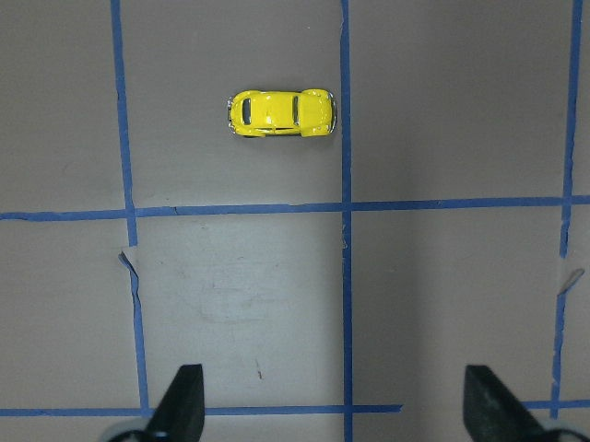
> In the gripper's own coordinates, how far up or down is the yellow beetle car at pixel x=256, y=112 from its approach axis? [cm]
Go 13.7 cm up.
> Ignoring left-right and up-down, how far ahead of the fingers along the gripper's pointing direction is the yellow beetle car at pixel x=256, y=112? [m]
Estimated 0.286 m.
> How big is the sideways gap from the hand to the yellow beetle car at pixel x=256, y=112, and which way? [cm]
Approximately 5.6 cm left.
